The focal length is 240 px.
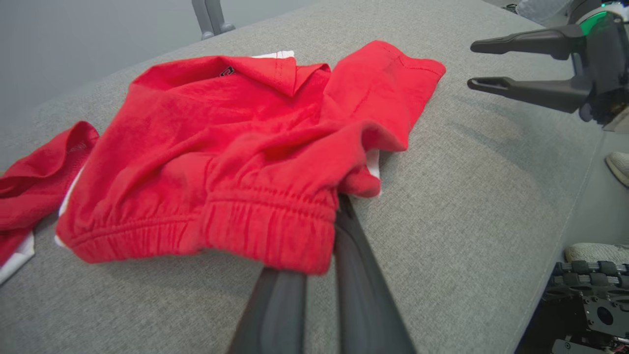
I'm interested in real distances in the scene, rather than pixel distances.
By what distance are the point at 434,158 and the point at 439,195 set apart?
0.035m

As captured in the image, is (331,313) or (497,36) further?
(497,36)

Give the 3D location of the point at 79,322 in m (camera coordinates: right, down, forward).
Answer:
(-0.133, 0.087, 0.127)

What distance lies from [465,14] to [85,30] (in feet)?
2.121

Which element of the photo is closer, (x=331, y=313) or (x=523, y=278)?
(x=331, y=313)

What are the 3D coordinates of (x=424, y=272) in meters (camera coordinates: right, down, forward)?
(0.074, 0.068, 0.158)

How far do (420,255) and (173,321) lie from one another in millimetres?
158

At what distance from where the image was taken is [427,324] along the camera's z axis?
14.4cm

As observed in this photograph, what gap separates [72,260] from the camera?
0.144 metres

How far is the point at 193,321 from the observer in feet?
0.435

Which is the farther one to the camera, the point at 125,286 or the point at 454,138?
the point at 454,138

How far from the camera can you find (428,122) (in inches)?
8.82

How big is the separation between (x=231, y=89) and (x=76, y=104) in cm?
17.8

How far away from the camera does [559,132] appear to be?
0.242m

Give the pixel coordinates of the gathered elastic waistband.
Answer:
(265, 230)

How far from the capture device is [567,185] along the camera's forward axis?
212 millimetres

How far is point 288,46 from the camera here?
289 mm

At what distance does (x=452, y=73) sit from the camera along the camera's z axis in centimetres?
27.0
